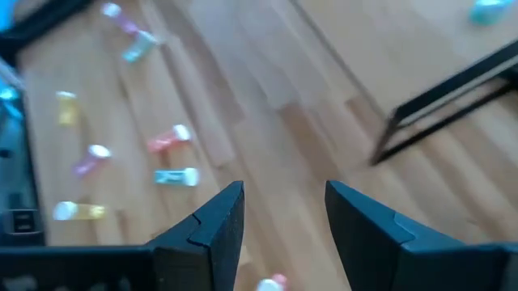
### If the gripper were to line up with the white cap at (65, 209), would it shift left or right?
left

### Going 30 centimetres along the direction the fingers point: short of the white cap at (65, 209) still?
no

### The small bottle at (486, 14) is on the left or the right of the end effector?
right

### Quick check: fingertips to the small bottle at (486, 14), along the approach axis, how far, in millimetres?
144 millimetres

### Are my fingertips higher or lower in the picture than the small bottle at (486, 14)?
lower

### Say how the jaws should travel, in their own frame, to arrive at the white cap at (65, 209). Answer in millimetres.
left: 298 millimetres, down: 163 millimetres, forward: 222 millimetres

